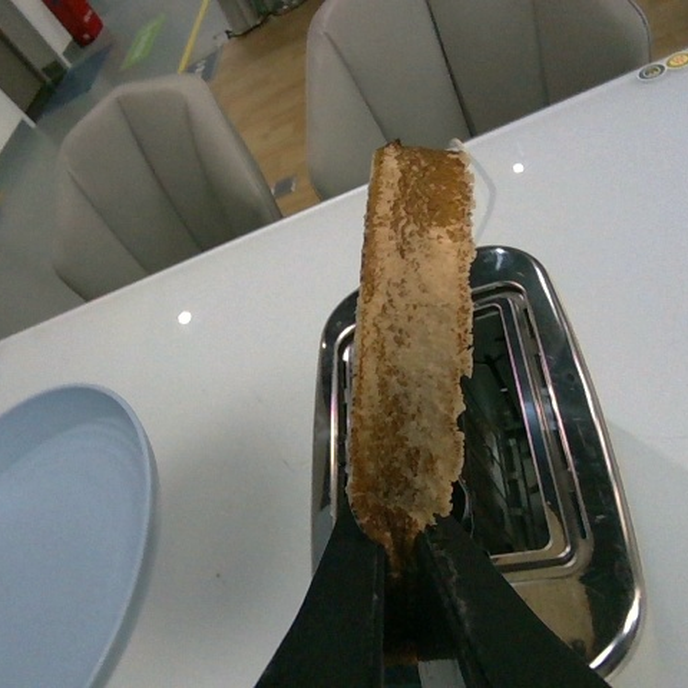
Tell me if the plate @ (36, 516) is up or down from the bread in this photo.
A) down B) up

A

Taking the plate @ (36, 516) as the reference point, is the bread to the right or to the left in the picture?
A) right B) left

A

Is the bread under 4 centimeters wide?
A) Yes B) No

A

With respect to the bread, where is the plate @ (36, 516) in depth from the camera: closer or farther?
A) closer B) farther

B

